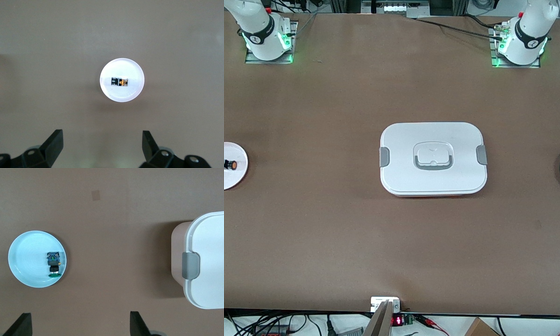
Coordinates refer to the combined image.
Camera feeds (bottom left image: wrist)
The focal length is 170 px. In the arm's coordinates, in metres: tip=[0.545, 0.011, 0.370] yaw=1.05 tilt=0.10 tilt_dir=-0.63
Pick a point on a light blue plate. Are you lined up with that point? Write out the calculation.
Light blue plate: pixel (24, 263)
Where the gripper would land: (90, 249)
Error right in the picture ≈ -0.215 m
Error up in the picture ≈ -0.040 m
Picture right, in the arm's axes = (cos(yaw), sin(yaw)) = (cos(1.05), sin(1.05)) = (0.498, 0.867)
Picture up, in the arm's axes = (-sin(yaw), cos(yaw)) = (-0.867, 0.498)
Move = error right × picture right + error up × picture up = -0.215 × (0.498, 0.867) + (-0.040) × (-0.867, 0.498) = (-0.072, -0.206) m
Target = tip + move = (0.545, 0.011) + (-0.072, -0.206) = (0.473, -0.195) m
Length of the move = √((-0.072)² + (-0.206)²) = 0.218 m
Lined up (within 0.02 m)? 0.218 ≥ 0.02, so no
